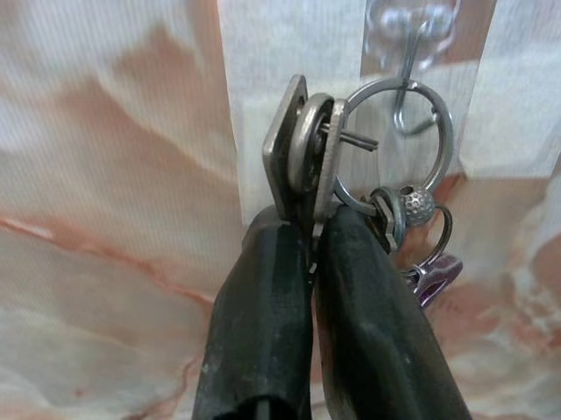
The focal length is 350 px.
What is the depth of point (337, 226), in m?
0.082
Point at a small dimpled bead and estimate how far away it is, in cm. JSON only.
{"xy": [417, 199], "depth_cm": 10.7}
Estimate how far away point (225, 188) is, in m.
0.109
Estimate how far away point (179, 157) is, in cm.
10.2
